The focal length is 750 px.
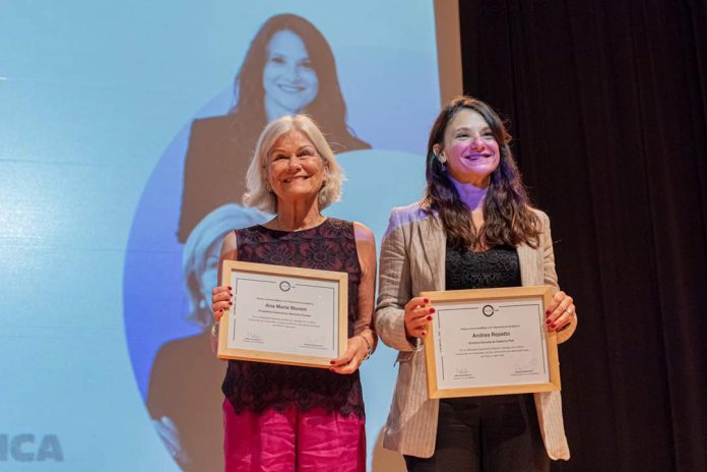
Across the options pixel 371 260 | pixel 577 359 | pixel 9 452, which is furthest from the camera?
pixel 577 359

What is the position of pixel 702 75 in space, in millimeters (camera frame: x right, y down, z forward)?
(1828, -838, 3939)

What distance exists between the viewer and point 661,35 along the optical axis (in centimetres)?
402

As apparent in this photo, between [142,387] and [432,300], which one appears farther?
[142,387]

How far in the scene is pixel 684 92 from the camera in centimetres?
400

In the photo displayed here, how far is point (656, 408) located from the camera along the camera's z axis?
372 cm

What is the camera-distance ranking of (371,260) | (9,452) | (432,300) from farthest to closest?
1. (9,452)
2. (371,260)
3. (432,300)

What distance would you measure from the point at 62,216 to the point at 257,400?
155 cm

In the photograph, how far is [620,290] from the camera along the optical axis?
382cm

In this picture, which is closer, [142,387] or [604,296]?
[142,387]

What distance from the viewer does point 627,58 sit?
13.0 ft

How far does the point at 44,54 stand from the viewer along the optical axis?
129 inches

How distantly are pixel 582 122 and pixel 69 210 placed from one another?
255 centimetres

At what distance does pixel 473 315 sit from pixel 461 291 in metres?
0.08

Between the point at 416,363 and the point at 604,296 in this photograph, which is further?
the point at 604,296

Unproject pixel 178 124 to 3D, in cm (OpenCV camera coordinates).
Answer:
(-78, -49, 334)

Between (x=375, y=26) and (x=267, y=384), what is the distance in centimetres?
204

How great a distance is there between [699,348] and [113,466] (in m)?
2.82

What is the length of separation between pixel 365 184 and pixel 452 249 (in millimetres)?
1356

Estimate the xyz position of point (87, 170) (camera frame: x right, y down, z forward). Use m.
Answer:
(-1.14, -0.28, 3.24)

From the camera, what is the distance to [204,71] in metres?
3.40

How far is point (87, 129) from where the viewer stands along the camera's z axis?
10.7 ft

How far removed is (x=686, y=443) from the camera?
3.64 metres
